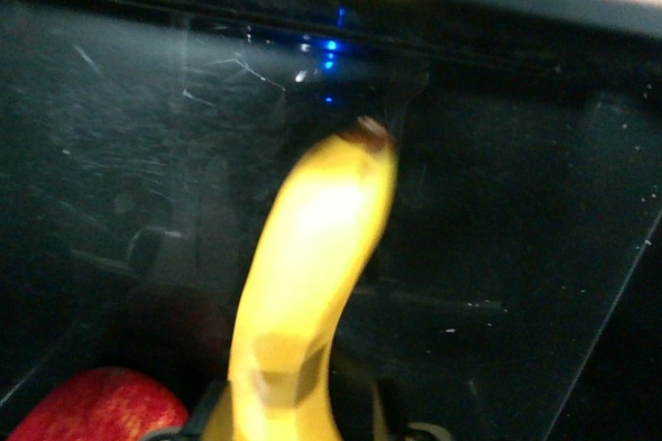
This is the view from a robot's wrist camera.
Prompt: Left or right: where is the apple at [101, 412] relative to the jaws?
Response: Hmm, left.

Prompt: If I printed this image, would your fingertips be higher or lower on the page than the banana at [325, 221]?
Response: In the image, the fingertips appear lower than the banana at [325, 221].

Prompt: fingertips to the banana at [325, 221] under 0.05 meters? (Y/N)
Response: N

